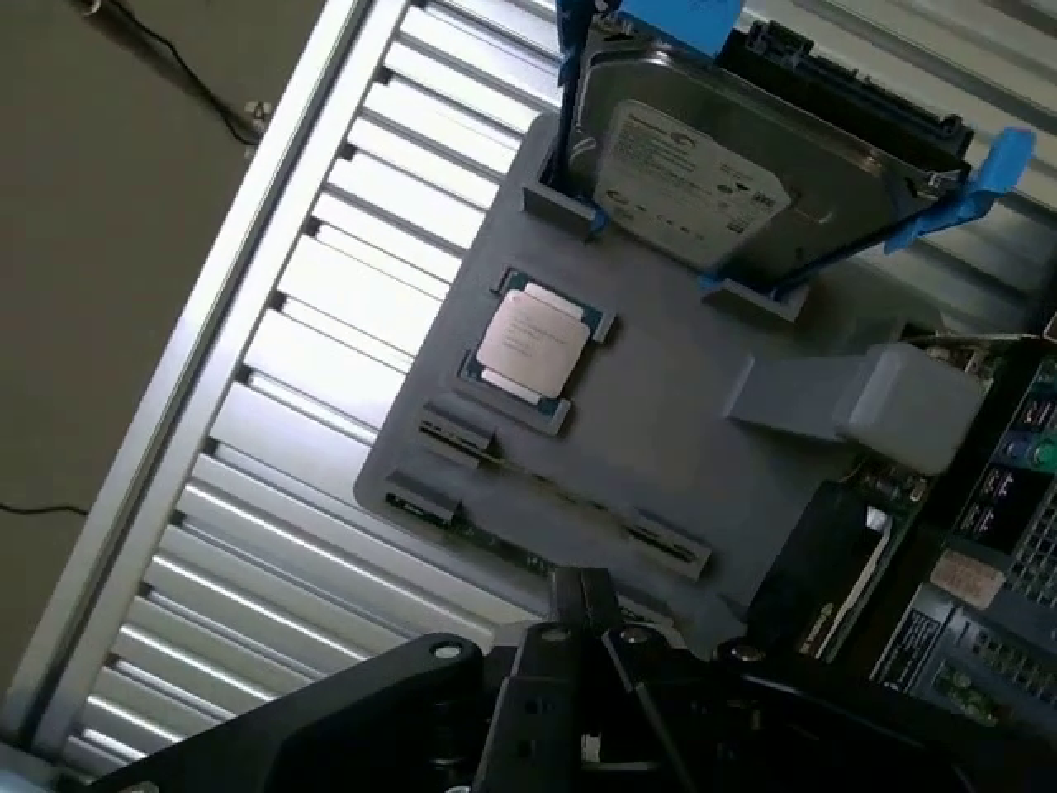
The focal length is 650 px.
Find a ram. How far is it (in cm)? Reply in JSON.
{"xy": [562, 491], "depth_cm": 30.8}
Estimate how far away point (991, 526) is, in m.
0.274
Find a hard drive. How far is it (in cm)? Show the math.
Position in the image: (727, 164)
Edges: (581, 65), (891, 227)
Size in the image = √((891 − 581)² + (227 − 65)²) = 350 px
Real size ≈ 9.9 cm
Distance = focal length × real size ÷ size in the image = 650 × 9.9 ÷ 350 = 18.4 cm
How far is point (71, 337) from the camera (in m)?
1.184
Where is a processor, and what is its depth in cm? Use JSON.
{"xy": [532, 341], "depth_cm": 29.3}
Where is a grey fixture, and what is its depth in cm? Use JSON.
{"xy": [694, 413], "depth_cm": 30.7}
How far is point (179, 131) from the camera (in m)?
1.160
